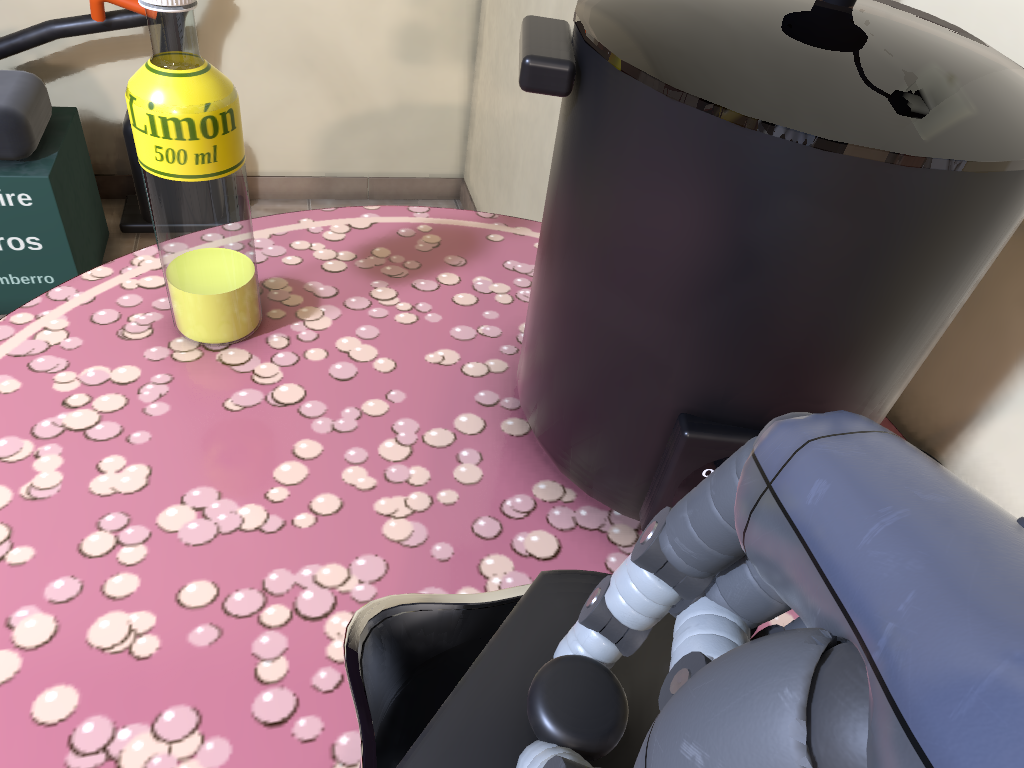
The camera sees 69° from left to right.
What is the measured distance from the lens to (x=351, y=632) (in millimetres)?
211

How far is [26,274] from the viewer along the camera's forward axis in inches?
61.61

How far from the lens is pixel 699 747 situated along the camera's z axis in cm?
9.5

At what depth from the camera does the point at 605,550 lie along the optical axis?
1.656 ft

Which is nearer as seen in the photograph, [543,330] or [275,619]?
[275,619]

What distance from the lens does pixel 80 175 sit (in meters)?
1.66

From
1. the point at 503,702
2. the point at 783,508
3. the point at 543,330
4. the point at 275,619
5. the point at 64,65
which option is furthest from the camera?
the point at 64,65

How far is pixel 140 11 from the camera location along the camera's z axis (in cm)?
159.4

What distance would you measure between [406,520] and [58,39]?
1821 millimetres

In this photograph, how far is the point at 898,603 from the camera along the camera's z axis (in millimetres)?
85

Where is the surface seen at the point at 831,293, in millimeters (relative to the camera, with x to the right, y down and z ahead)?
(160, -45, 370)

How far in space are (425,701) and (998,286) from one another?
524 millimetres

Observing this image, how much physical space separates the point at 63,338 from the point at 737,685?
2.057 ft

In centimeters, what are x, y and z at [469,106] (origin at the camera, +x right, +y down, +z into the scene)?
(-12.0, -78.2, 208.7)

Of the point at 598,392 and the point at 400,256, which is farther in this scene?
the point at 400,256

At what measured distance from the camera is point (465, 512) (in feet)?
1.68

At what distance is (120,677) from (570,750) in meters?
0.33

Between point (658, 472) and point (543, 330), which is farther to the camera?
point (543, 330)

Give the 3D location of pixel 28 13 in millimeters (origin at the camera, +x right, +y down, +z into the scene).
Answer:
(-1101, -844, 1686)

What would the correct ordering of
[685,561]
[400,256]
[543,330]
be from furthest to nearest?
1. [400,256]
2. [543,330]
3. [685,561]

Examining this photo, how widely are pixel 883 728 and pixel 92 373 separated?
0.60 m

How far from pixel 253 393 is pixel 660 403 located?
314 mm

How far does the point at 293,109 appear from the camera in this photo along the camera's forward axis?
1974 millimetres
